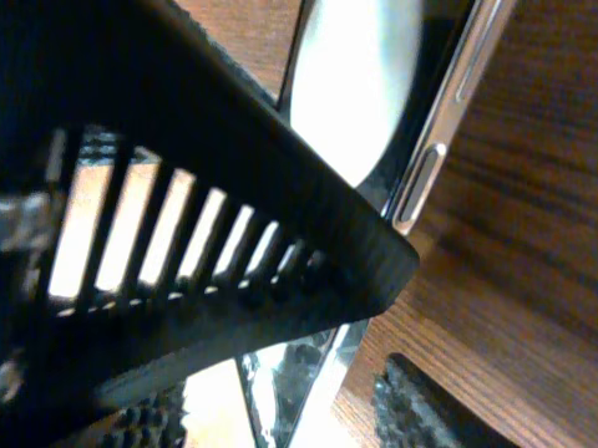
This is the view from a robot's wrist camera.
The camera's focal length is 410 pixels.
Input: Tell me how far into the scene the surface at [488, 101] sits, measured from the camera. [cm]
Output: 9.5
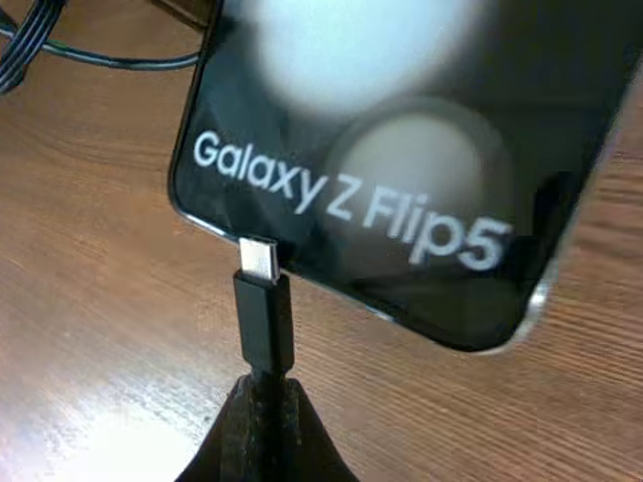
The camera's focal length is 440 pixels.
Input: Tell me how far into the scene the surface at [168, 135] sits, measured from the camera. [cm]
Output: 30.4
